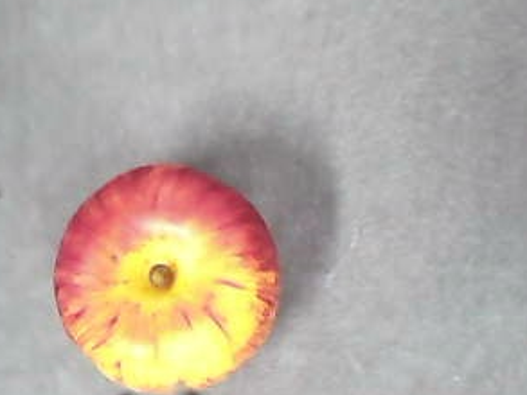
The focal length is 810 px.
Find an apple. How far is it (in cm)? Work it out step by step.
Position in the image: (168, 277)
Edge pixels: (91, 195), (244, 360)
Apparent size = sqrt((244 - 91)^2 + (360 - 195)^2) = 225 px
Physical size: about 7.1 cm
Depth = focal length * physical size / apparent size = 810 * 7.1 / 225 = 25.6 cm
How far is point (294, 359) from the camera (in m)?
0.29
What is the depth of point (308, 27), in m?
0.30
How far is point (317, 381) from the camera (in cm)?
28.8
